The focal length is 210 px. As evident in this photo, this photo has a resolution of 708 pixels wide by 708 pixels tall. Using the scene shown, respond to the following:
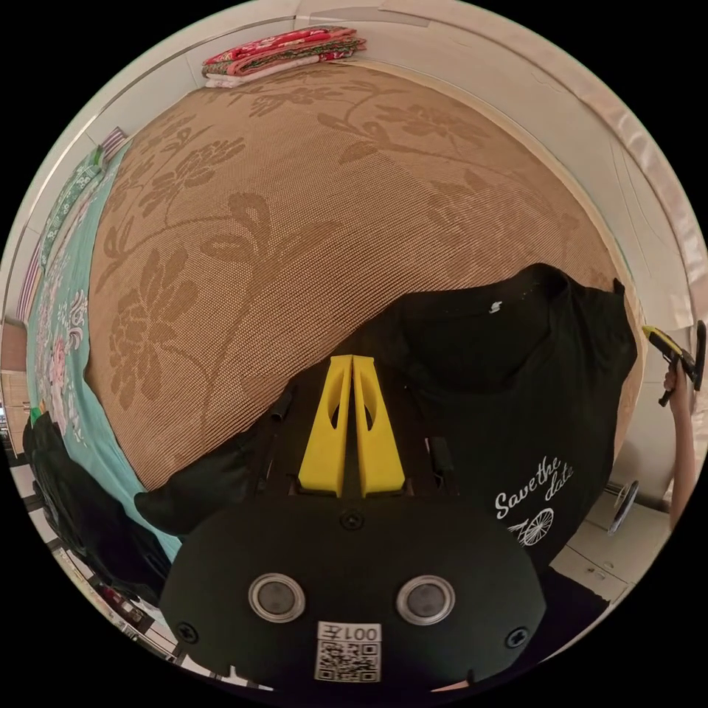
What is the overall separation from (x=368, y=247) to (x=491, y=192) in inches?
7.69

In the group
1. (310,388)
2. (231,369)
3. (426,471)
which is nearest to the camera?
(426,471)

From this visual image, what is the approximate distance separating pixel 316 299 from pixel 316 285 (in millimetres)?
12

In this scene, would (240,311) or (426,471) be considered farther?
(240,311)

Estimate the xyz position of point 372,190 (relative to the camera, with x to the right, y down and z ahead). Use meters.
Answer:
(0.014, -0.167, 0.166)

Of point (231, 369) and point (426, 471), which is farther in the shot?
point (231, 369)

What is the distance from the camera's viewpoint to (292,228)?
159 millimetres

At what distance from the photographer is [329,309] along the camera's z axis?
0.504ft

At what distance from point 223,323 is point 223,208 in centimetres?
14.0

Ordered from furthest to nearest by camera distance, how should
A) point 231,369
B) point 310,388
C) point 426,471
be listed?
1. point 231,369
2. point 310,388
3. point 426,471

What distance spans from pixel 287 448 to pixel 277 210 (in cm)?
20.5

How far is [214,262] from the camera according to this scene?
0.155m

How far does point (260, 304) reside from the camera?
152 mm

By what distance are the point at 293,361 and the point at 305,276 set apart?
6.9cm

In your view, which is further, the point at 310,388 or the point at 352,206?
the point at 352,206

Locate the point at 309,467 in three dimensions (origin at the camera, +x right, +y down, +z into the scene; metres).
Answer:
(-0.017, 0.038, 0.065)

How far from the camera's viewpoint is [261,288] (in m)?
0.154

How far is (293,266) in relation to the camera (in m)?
0.156

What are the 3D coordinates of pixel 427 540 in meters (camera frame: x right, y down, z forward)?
(0.018, 0.048, 0.041)

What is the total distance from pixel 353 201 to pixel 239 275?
12.6 centimetres

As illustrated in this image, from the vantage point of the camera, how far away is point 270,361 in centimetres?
14.9

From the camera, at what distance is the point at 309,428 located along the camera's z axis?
0.257 feet

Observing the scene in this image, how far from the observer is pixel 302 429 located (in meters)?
0.078
